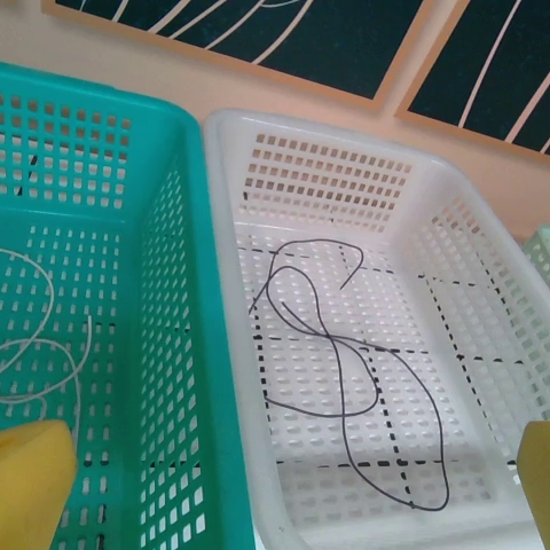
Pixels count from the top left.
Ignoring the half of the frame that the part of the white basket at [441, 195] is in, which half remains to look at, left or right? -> Left.
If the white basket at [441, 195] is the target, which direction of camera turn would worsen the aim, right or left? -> Left.
